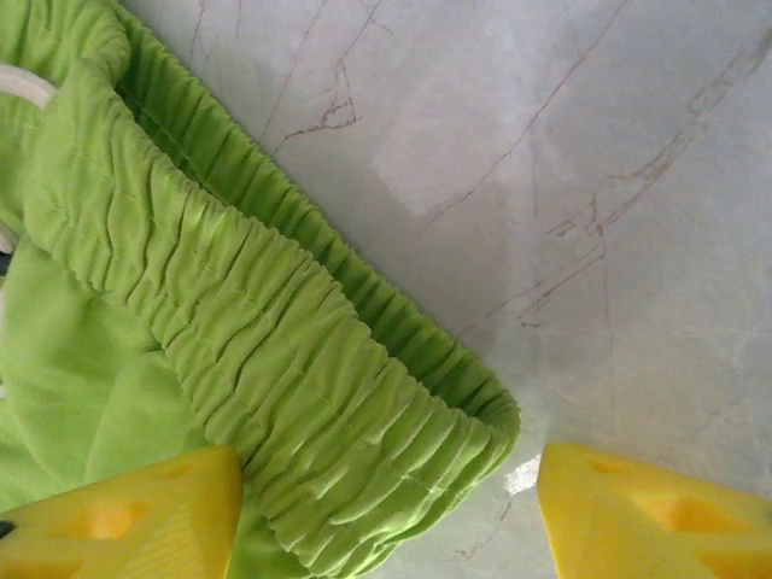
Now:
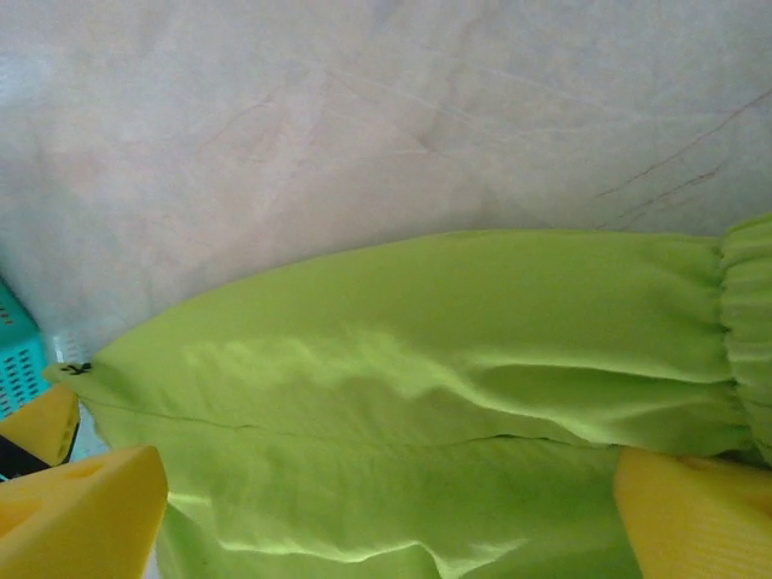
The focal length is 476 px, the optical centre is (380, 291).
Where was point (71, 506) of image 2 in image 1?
on the gripper
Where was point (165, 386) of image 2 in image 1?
out of view
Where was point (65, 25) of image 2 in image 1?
out of view
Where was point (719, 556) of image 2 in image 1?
on the gripper
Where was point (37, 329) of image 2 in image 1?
out of view
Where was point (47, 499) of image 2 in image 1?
on the gripper
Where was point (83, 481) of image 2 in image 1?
on the gripper
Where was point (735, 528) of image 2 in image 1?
on the gripper
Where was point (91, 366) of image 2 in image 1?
out of view
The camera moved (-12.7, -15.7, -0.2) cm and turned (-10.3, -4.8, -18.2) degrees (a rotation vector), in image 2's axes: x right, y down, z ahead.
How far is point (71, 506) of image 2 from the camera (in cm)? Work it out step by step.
In image 1: it moves with the camera, so can't triangulate
Depth ≈ 6.9 cm
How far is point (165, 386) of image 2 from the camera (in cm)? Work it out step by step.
In image 1: out of view, so can't triangulate
Depth ≈ 27.3 cm
